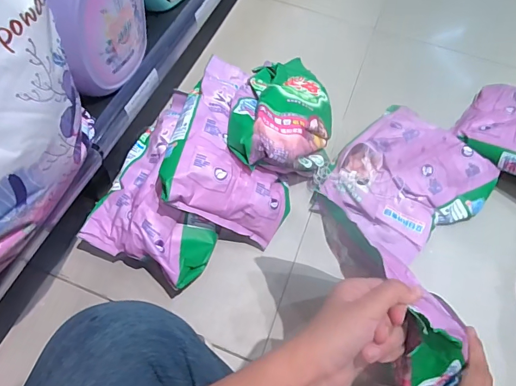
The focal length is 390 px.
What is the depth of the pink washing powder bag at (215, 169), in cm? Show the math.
Endpoints: (247, 73), (182, 210)
Physical size: about 25.5 cm
Apparent size = sqrt((247 - 182)^2 + (210 - 73)^2) = 152 px
Depth = focal length * physical size / apparent size = 390 * 25.5 / 152 = 65.4 cm
